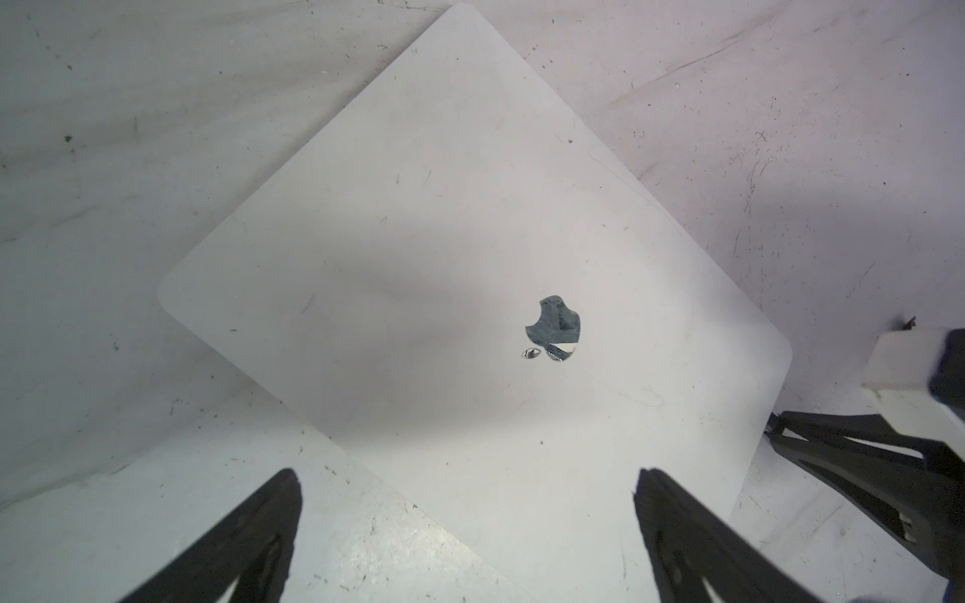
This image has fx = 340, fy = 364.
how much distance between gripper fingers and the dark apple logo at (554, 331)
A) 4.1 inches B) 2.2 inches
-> A)
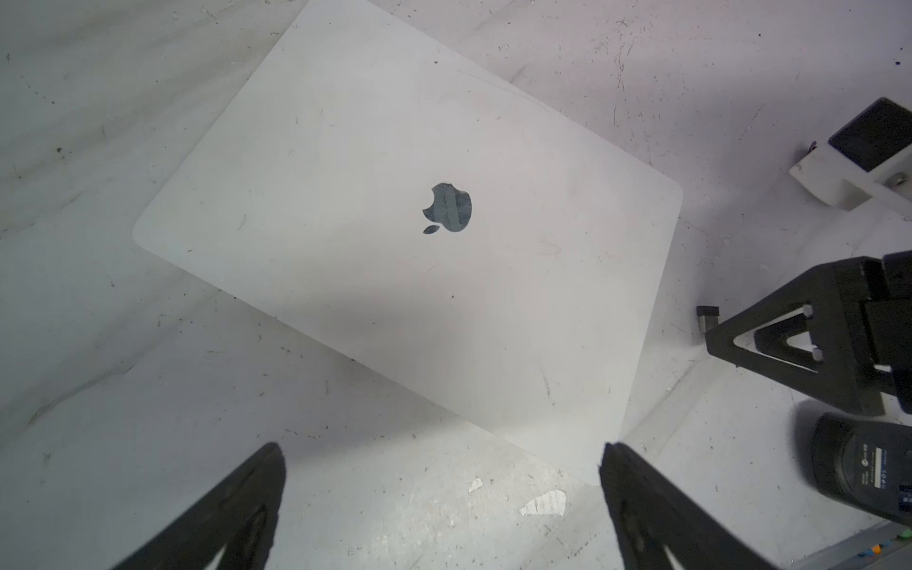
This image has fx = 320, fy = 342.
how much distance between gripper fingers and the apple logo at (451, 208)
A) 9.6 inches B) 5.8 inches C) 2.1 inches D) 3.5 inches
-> B)
